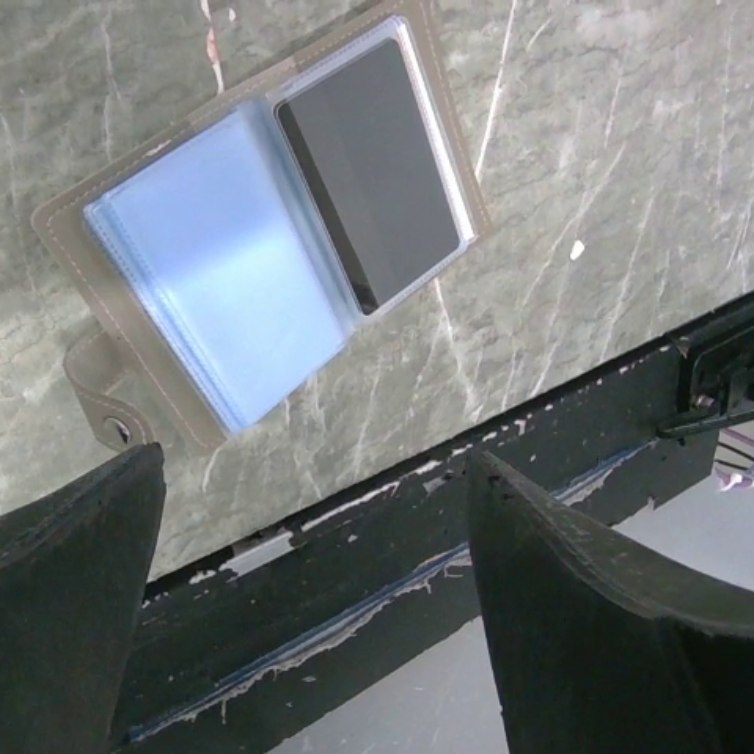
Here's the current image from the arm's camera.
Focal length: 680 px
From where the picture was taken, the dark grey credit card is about 0.24 m away.
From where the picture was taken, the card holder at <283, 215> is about 0.23 m away.
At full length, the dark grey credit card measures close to 0.08 m.
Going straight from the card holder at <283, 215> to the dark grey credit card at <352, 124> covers 0.04 m.
